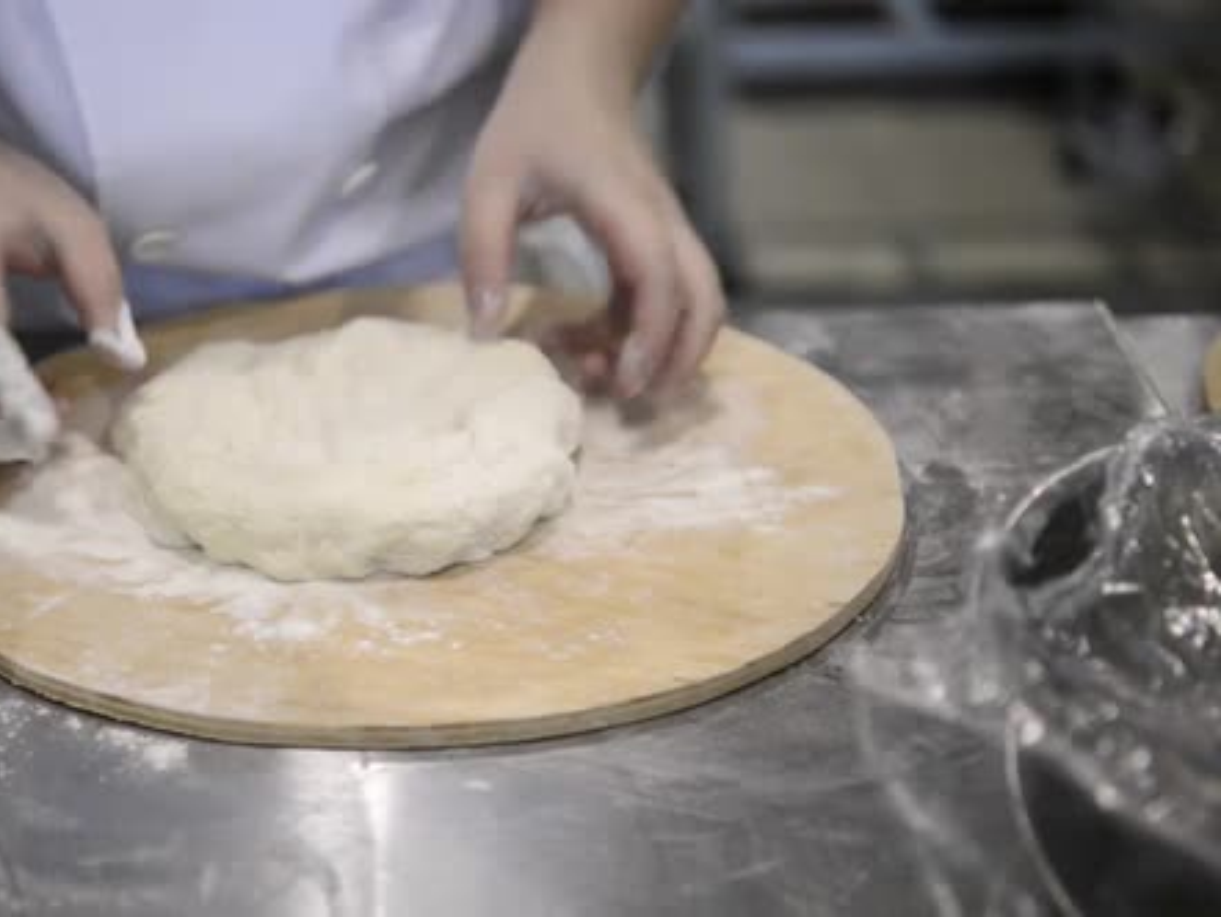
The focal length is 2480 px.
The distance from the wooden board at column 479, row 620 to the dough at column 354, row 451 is 118 millimetres.
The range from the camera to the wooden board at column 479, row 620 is 1087 millimetres.
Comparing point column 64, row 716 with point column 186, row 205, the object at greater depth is point column 186, row 205.
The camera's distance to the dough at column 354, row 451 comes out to 1160 millimetres.
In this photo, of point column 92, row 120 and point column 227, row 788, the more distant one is point column 92, row 120.
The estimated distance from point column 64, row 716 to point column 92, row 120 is 360 millimetres.
